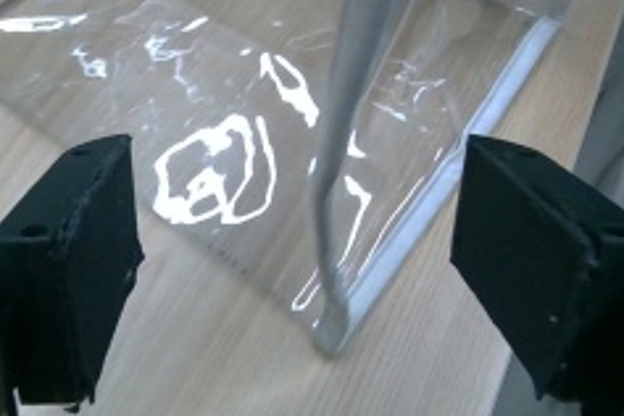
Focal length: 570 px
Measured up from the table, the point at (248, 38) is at 0.0 inches.
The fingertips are 4.2 inches off the table.
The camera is 7.7 inches above the table.
